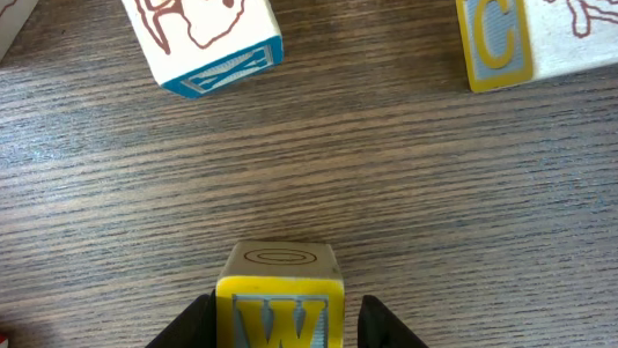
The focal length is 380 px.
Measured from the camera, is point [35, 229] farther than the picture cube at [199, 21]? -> Yes
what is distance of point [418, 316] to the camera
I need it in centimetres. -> 12.3 cm
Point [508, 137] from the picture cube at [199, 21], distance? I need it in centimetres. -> 9.6 cm
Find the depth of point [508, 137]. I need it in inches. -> 4.7 in
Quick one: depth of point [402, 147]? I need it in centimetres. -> 11.8 cm
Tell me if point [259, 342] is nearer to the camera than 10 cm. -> Yes
